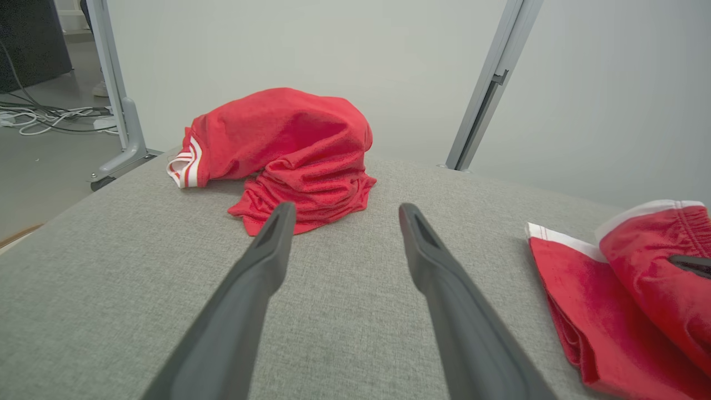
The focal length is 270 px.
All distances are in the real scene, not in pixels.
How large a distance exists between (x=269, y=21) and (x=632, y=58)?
0.820m

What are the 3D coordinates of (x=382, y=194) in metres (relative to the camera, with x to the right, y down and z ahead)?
(0.034, 0.000, 0.336)

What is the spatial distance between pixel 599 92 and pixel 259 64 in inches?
32.24

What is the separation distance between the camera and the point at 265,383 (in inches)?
6.35

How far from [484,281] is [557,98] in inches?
24.01

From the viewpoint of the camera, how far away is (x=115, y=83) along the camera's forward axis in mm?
844

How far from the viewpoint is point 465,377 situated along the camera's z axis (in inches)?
2.20

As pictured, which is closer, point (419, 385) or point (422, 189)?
point (419, 385)

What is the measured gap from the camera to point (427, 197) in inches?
13.58

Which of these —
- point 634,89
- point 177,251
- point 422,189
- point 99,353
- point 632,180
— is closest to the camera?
point 99,353

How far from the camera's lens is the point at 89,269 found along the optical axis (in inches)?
7.66

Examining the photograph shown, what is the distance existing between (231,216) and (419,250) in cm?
22.8

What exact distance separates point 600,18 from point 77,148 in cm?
161.6

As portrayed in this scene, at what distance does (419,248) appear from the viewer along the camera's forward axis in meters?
0.083

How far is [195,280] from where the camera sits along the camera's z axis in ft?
0.670

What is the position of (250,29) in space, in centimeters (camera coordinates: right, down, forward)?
(-25.7, -40.4, 65.6)

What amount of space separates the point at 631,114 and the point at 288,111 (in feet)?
2.658

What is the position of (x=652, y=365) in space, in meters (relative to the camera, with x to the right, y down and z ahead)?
(0.205, 0.118, 0.174)

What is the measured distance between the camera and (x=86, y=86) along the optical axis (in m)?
1.538

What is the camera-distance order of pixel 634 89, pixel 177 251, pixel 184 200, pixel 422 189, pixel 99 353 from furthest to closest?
pixel 634 89 > pixel 422 189 > pixel 184 200 > pixel 177 251 > pixel 99 353

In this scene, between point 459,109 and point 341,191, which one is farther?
point 459,109

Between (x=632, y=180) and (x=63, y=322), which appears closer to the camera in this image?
(x=63, y=322)

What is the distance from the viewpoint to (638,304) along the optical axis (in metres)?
0.196
